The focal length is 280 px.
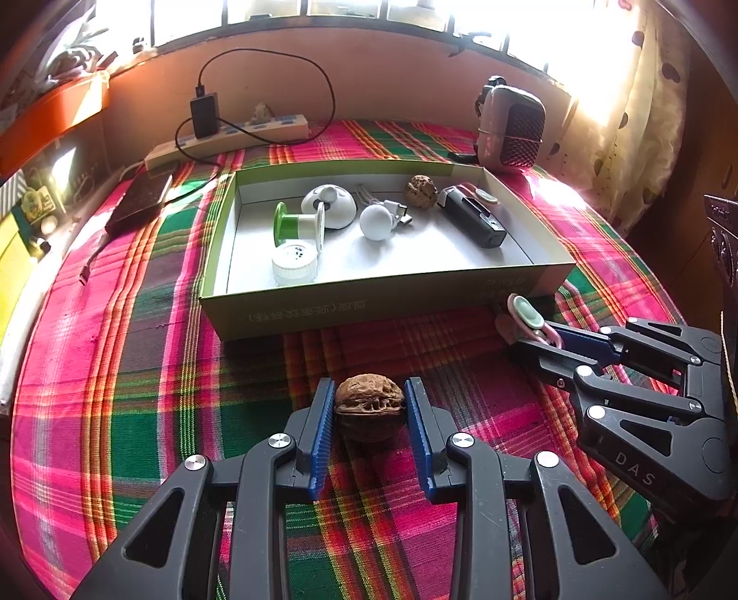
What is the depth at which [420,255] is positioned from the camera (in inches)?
7.83

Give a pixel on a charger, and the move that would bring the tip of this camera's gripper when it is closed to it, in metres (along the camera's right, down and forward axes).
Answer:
(205, 115), offset (-0.234, -0.318, 0.151)

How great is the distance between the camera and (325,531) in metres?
0.092

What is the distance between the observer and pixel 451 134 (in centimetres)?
45.5

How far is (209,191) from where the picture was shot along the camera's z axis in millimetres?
242

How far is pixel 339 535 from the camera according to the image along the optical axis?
3.58 inches

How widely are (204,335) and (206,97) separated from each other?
0.362 m

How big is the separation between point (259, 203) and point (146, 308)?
13.0 cm

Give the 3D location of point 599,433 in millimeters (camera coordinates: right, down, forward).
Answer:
(85, 44, 72)

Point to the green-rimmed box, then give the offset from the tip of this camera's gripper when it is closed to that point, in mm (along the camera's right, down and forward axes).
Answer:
(369, 314), offset (0, -34, 21)

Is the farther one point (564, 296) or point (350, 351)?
point (564, 296)

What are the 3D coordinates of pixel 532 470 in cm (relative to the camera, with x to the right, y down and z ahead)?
(4.7, 4.5, 6.2)

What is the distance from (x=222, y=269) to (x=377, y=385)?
0.380 feet

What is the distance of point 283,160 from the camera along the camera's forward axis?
28.8 cm

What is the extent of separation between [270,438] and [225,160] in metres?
0.362

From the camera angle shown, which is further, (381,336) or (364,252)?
(364,252)

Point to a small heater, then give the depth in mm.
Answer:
(510,129), 280 mm

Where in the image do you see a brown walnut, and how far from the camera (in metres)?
[369,406], 0.104 metres

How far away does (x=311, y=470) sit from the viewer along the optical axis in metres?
0.070

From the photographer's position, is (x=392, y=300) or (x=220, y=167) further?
(x=220, y=167)

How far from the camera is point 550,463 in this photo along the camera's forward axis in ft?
0.199

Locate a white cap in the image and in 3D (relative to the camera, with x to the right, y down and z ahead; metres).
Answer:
[295,263], at (-0.041, -0.028, 0.153)

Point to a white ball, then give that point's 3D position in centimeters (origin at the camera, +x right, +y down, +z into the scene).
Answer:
(376,222), at (0.5, -6.3, 18.9)
